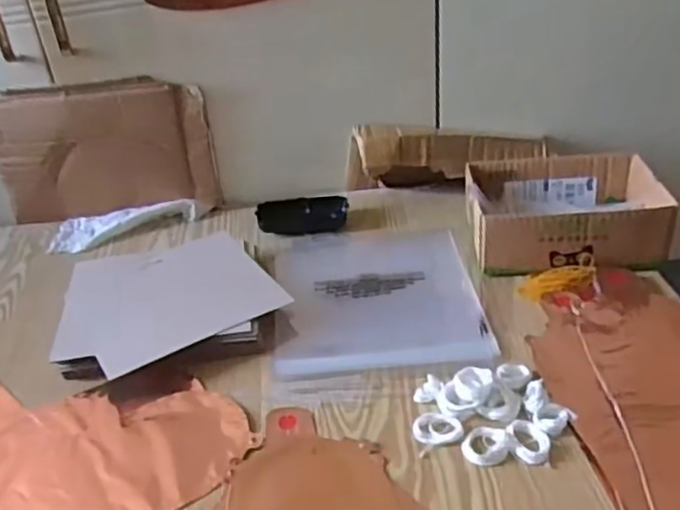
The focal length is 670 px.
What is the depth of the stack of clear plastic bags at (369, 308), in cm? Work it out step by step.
Opposite edges: (273, 351), (500, 351)
Physical size ≈ 23.1 cm
Size in pixels = 500 - 273 = 227 px
Distance = focal length × physical size / size in pixels = 670 × 23.1 / 227 = 68.2 cm
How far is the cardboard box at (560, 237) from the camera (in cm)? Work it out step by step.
Opposite edges: (468, 218), (678, 206)
Physical size ≈ 22.1 cm
Size in pixels = √((678 - 468)² + (218 - 206)²) = 210 px
Distance = focal length × physical size / size in pixels = 670 × 22.1 / 210 = 70.5 cm
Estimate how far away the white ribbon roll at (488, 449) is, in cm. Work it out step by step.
Opposite edges: (460, 446), (509, 446)
Physical size ≈ 3.7 cm
Size in pixels = 509 - 460 = 49 px
Distance = focal length × physical size / size in pixels = 670 × 3.7 / 49 = 50.6 cm
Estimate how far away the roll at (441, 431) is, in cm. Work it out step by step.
Opposite edges: (412, 430), (463, 427)
Physical size ≈ 4.1 cm
Size in pixels = √((463 - 412)² + (430 - 427)²) = 51 px
Distance = focal length × physical size / size in pixels = 670 × 4.1 / 51 = 53.9 cm
